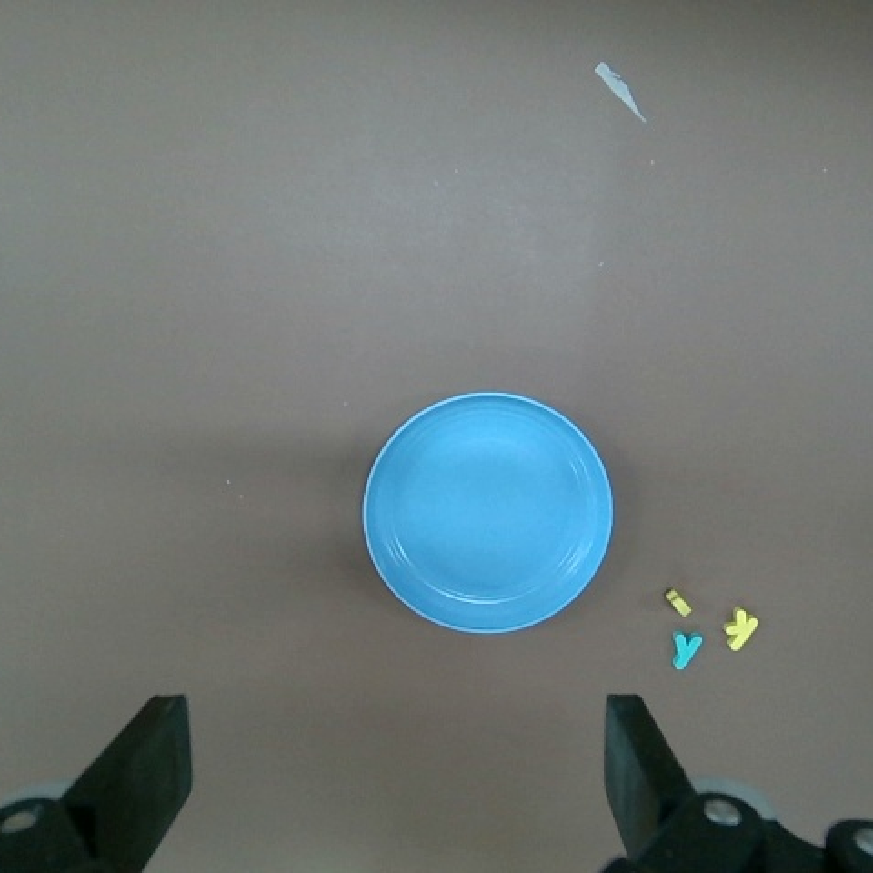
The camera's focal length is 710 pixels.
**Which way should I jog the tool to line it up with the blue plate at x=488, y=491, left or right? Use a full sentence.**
With respect to the fingers, the blue plate at x=488, y=491 is located on the right.

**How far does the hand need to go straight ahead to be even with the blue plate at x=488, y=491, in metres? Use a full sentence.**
The forward distance from the fingertips along the gripper's pointing direction to the blue plate at x=488, y=491 is 0.412 m.

